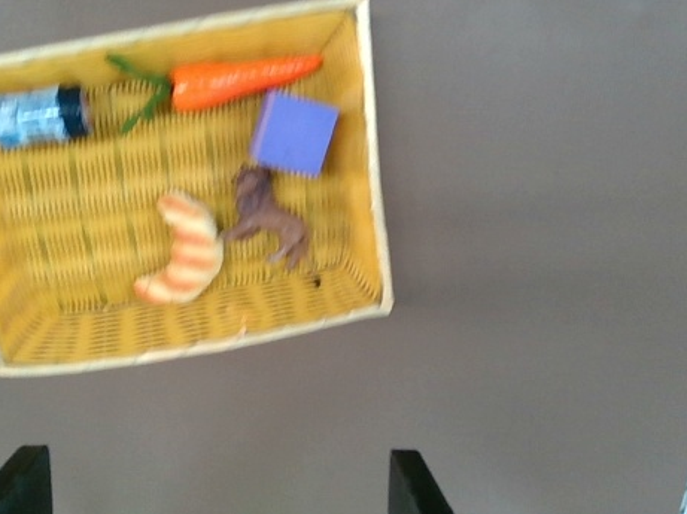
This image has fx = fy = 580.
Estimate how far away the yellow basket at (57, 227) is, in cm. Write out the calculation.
Physical span ≈ 29.2 cm
Edges: (132, 32), (191, 354)
Span in the image = √((191 − 132)² + (354 − 32)²) = 327 px
Distance = focal length × physical span / span in the image = 580 × 29.2 / 327 = 51.8 cm
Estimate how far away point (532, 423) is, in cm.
68.5
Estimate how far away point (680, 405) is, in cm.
69.7
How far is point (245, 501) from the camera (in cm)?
68.7
